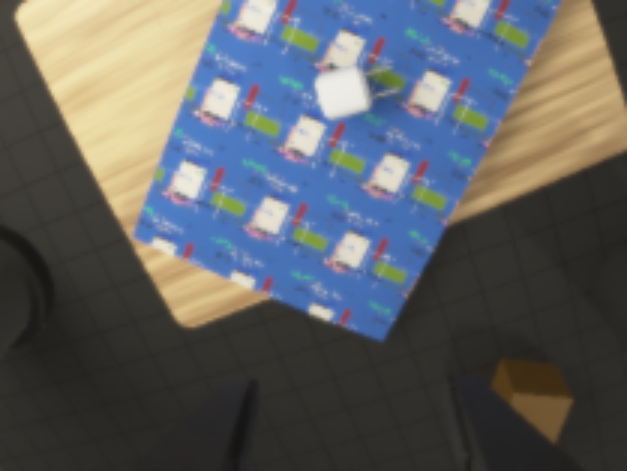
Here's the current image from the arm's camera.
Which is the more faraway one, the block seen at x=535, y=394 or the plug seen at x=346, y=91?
The block

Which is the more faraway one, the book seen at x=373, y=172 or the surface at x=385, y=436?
The surface at x=385, y=436

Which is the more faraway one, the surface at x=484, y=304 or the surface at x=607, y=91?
The surface at x=484, y=304

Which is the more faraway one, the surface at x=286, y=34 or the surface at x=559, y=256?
The surface at x=559, y=256

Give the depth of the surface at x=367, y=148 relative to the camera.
0.367 metres

